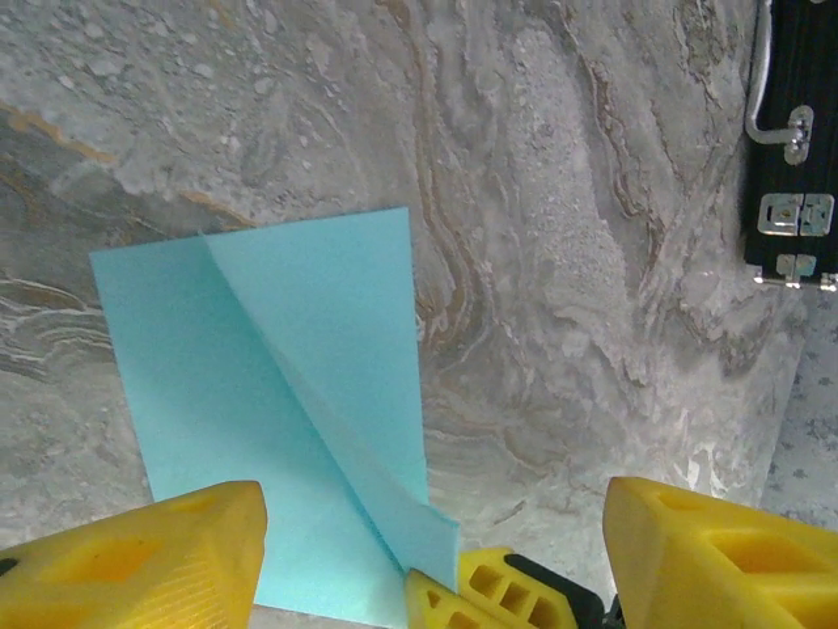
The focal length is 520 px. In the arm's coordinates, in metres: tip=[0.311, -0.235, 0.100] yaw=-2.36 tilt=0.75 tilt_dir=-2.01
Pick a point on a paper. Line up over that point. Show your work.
Paper: at (266, 341)
Where the gripper would land: (246, 386)
Gap right in the image ≈ 0.007 m
Gap up in the image ≈ 0.013 m
Image right, in the arm's axes = (cos(yaw), sin(yaw)) = (cos(-2.36), sin(-2.36)) = (-0.710, -0.704)
Image up, in the arm's axes = (-sin(yaw), cos(yaw)) = (0.704, -0.710)
Move = gap right × image right + gap up × image up = 0.007 × (-0.710, -0.704) + 0.013 × (0.704, -0.710) = (0.004, -0.014) m
New position = tip + move = (0.311, -0.235) + (0.004, -0.014) = (0.315, -0.249) m
Distance to move = √(0.004² + (-0.014)²) = 0.015 m
Lined up to begin with (within 0.02 m)? 0.015 < 0.02, so yes
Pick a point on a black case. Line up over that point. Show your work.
Black case: at (790, 210)
Where the gripper would land: (246, 386)
Gap right in the image ≈ 0.360 m
Gap up in the image ≈ 0.049 m
Image right, in the arm's axes = (cos(yaw), sin(yaw)) = (cos(-2.36), sin(-2.36)) = (-0.710, -0.704)
Image up, in the arm's axes = (-sin(yaw), cos(yaw)) = (0.704, -0.710)
Move = gap right × image right + gap up × image up = 0.360 × (-0.710, -0.704) + 0.049 × (0.704, -0.710) = (-0.221, -0.288) m
New position = tip + move = (0.311, -0.235) + (-0.221, -0.288) = (0.090, -0.523) m
Distance to move = √((-0.221)² + (-0.288)²) = 0.363 m
Lined up to begin with (within 0.02 m)? 0.363 ≥ 0.02, so no
